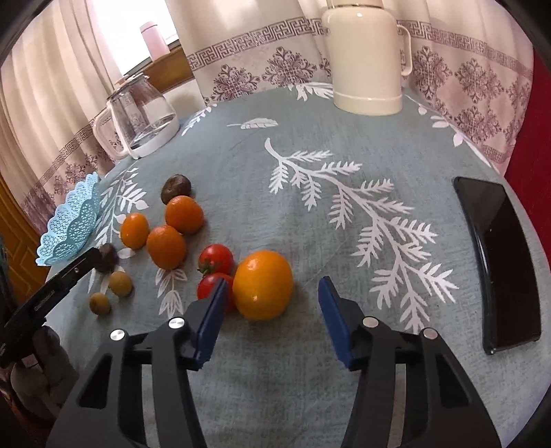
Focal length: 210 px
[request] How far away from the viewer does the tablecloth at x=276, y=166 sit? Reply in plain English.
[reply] That's 22.9 cm.
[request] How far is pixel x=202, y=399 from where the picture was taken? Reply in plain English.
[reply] Roughly 9.8 cm from the viewpoint.
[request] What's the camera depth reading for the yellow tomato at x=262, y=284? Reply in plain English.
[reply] Estimated at 11.5 cm.
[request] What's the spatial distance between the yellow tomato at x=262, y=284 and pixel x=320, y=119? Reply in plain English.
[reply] roughly 26.9 cm
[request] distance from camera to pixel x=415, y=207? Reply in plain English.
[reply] Roughly 15.2 cm.
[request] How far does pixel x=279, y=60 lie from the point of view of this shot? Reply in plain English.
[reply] It's 42.2 cm away.
